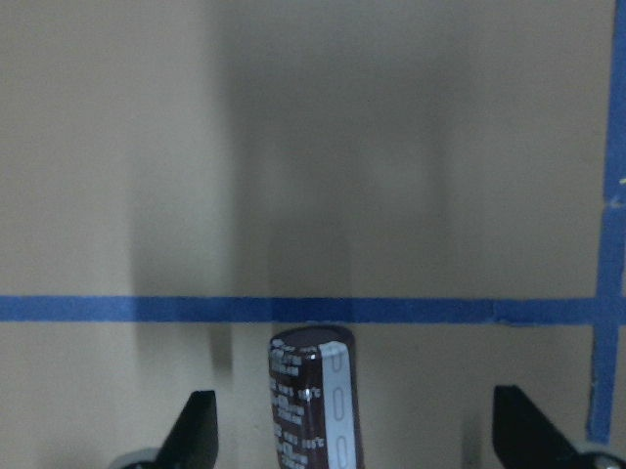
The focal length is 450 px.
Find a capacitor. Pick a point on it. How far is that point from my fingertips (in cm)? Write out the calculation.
Where the fingertips would meet: pixel (350, 398), depth ≈ 16.0 cm
Capacitor: pixel (311, 359), depth ≈ 14.1 cm
Forward = object depth - fingertip depth = 14.1 - 16.0 = -1.9 cm
Right of the fingertips ≈ -1.4 cm
Down from the fingertips ≈ -1.9 cm
Distance = sqrt(forward^2 + right^2 + down^2) = sqrt((-1.9)^2 + (-1.4)^2 + (-1.9)^2) = 3.0 cm
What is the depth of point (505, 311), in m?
0.17
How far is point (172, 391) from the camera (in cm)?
17.1
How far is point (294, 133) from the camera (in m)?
0.16
